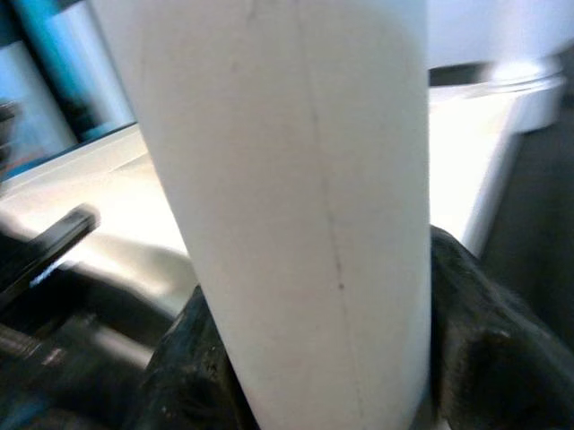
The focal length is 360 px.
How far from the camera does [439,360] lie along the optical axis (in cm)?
6.0

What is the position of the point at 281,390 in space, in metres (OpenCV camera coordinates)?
(-0.001, 0.029, 0.058)

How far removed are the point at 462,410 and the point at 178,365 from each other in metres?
0.04

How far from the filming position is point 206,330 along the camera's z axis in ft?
0.20

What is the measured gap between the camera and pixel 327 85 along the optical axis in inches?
2.04

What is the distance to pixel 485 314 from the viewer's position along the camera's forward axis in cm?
5.6

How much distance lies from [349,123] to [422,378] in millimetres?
44

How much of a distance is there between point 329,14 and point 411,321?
4.7 cm

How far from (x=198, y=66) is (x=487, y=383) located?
64 millimetres

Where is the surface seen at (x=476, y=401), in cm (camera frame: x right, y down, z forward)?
(3.0, 3.0, 5.7)

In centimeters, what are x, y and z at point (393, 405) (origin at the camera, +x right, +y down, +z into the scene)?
(1.7, 3.2, 5.9)

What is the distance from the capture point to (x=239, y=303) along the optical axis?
55 mm

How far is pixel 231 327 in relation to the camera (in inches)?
2.25

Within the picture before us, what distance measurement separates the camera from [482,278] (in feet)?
0.20

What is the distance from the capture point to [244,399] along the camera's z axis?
6.1cm

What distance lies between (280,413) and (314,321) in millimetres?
19

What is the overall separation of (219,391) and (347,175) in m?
0.04

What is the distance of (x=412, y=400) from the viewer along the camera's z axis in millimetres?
61
